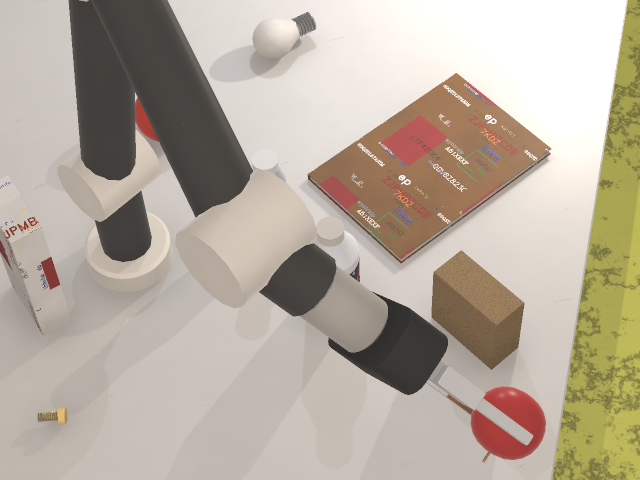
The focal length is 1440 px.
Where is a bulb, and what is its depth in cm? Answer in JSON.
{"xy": [281, 34], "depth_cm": 181.2}
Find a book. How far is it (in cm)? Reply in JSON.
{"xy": [428, 166], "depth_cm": 172.4}
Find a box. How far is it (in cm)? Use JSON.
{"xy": [30, 261], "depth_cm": 150.8}
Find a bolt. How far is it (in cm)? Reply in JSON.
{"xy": [54, 416], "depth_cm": 153.8}
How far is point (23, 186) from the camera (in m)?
1.742
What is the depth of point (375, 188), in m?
1.708
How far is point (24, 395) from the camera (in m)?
1.570
